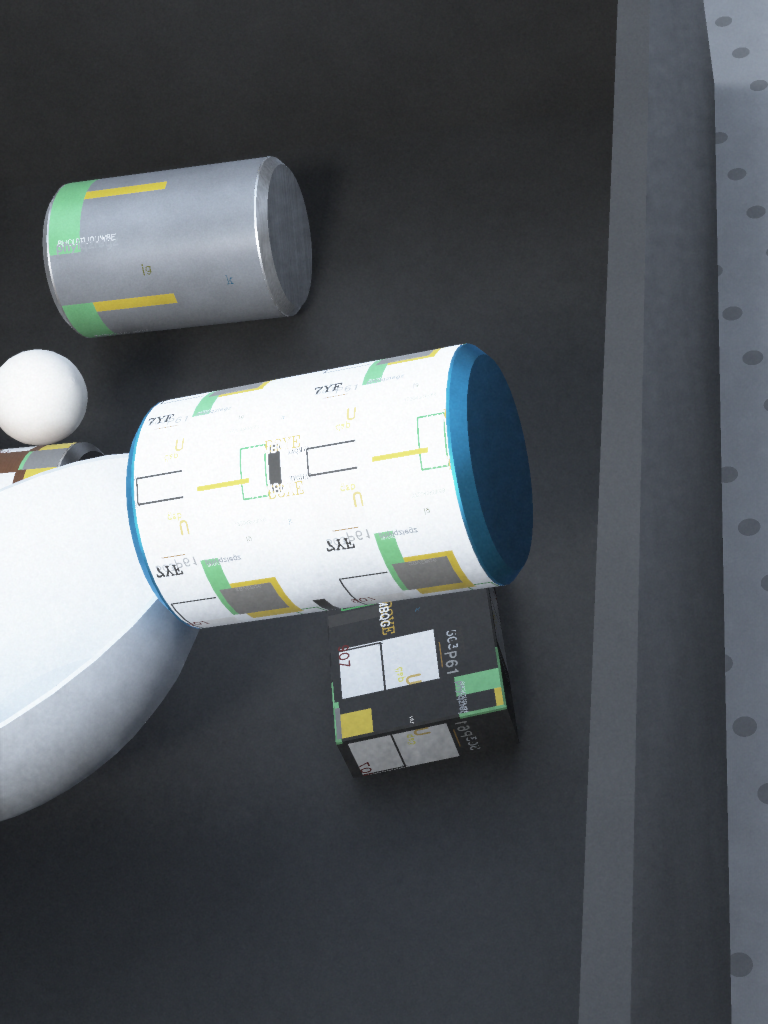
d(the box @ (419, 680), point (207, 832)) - 100 millimetres
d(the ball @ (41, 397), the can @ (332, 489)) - 240 millimetres
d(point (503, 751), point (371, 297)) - 266 millimetres
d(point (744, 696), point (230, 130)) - 435 millimetres
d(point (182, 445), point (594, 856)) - 211 millimetres
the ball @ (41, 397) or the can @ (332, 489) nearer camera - the can
